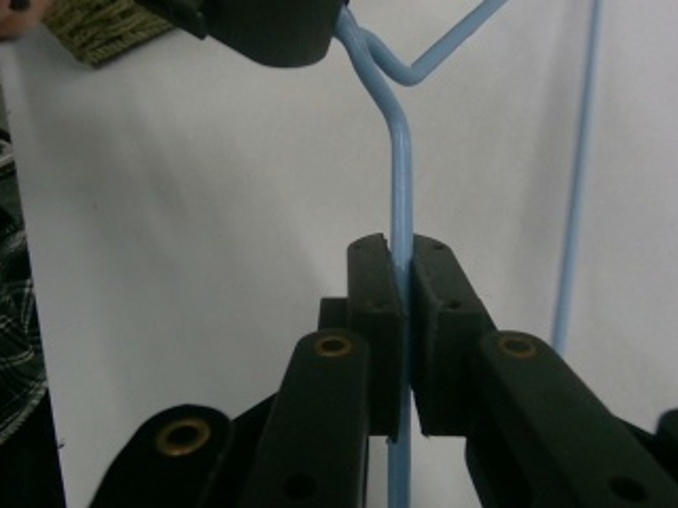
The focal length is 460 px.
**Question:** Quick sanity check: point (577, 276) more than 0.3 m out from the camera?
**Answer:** no

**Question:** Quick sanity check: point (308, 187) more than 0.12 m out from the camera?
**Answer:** yes

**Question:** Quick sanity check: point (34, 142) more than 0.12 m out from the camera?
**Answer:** yes

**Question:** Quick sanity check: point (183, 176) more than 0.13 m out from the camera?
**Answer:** yes

